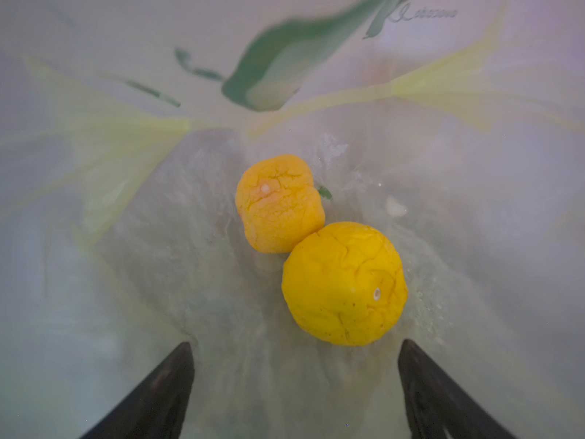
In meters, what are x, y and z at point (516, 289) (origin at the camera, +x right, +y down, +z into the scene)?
(0.177, 0.052, 0.195)

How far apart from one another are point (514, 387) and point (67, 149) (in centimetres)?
39.6

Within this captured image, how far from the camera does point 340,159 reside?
0.787 feet

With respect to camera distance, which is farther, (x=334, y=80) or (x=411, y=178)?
(x=334, y=80)

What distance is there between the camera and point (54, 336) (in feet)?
0.534

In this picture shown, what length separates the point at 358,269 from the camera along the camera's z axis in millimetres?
129

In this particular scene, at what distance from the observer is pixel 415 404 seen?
0.084 meters

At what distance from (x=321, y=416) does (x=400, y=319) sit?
0.080 meters

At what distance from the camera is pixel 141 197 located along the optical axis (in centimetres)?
20.9

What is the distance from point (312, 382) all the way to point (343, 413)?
2.4 centimetres

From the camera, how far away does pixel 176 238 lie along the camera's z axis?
0.641 feet

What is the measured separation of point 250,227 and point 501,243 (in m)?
0.214

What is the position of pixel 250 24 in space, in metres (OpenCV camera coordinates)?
(-0.058, -0.250, 0.332)

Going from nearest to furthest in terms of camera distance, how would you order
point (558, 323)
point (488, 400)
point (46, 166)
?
point (488, 400)
point (558, 323)
point (46, 166)

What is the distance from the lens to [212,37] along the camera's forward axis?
1.030ft

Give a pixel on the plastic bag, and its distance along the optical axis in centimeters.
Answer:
(93,266), 18.2 centimeters

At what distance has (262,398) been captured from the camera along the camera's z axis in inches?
6.11

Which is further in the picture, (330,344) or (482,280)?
(482,280)
